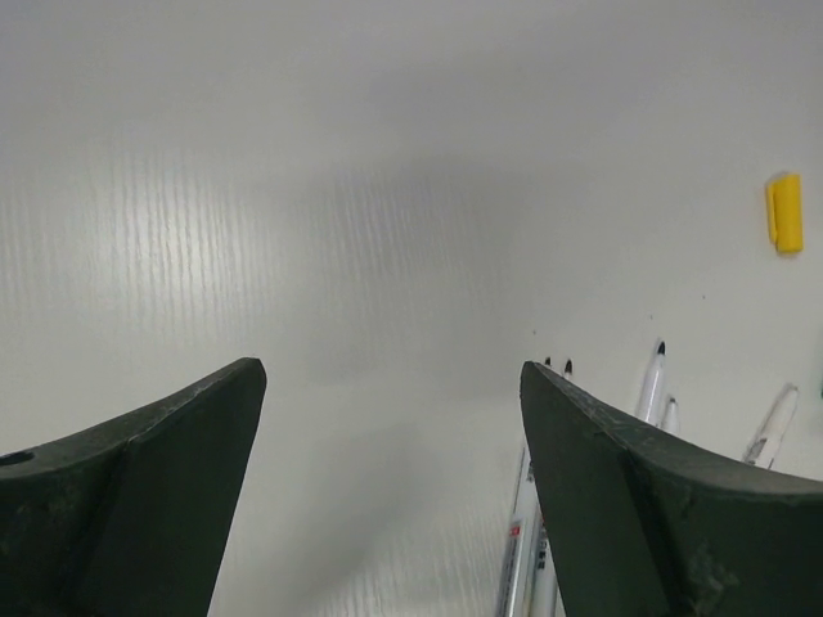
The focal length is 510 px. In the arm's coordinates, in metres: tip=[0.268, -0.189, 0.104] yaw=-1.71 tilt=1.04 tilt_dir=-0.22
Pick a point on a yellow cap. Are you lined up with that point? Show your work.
Yellow cap: at (785, 202)
Spot straight below the gripper: (390, 383)
Offset right in the image ≈ 0.207 m
Offset up in the image ≈ 0.095 m
Image right, in the arm's axes = (cos(yaw), sin(yaw)) = (cos(-1.71), sin(-1.71)) = (-0.139, -0.990)
Image up, in the arm's axes = (-sin(yaw), cos(yaw)) = (0.990, -0.139)
Move = offset right * image right + offset up * image up = 0.207 * (-0.139, -0.990) + 0.095 * (0.990, -0.139) = (0.065, -0.218) m
New position = tip + move = (0.268, -0.189) + (0.065, -0.218) = (0.333, -0.407) m
Length of the move = sqrt(0.065^2 + (-0.218)^2) = 0.227 m
Lined up (within 0.02 m)? 0.227 >= 0.02, so no
